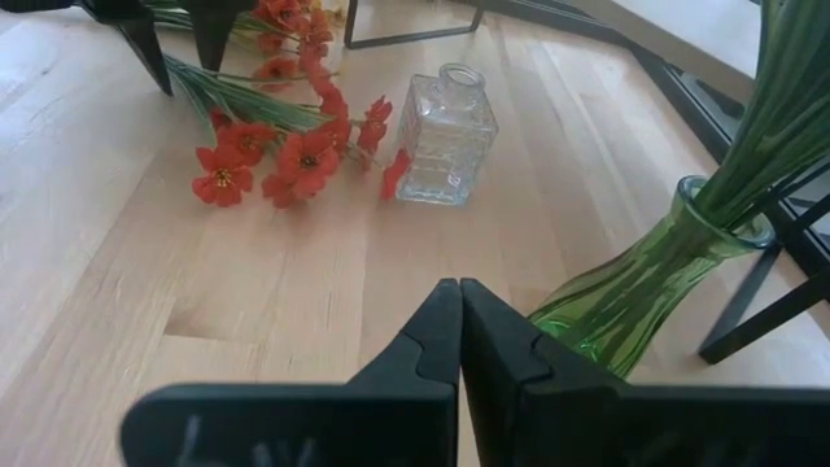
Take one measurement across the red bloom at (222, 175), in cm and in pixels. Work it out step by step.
Physical size ≈ 3.7 cm
Endpoints: (219, 205), (226, 146)
Size in the image = √((226 − 219)² + (205 − 146)²) = 59 px
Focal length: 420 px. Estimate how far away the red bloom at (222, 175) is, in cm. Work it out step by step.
Distance = focal length × physical size / size in the image = 420 × 3.7 / 59 = 26.3 cm
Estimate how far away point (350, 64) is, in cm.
40.2
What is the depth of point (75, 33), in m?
0.33
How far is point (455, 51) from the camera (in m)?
0.48
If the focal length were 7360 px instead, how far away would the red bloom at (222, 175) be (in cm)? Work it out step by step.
Distance = focal length × physical size / size in the image = 7360 × 3.7 / 59 = 461.6 cm
